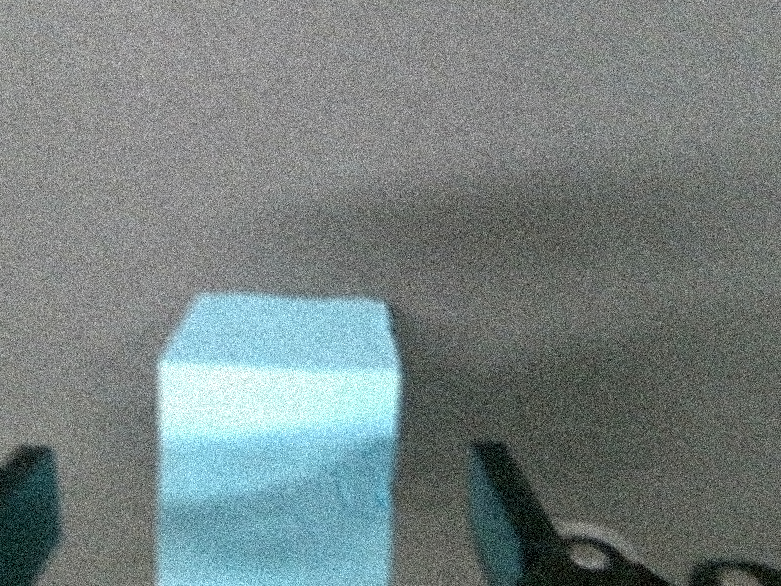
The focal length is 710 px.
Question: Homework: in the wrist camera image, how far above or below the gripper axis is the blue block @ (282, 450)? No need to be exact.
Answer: Move 1 cm up.

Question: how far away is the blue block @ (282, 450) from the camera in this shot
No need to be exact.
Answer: About 16 cm from the camera.

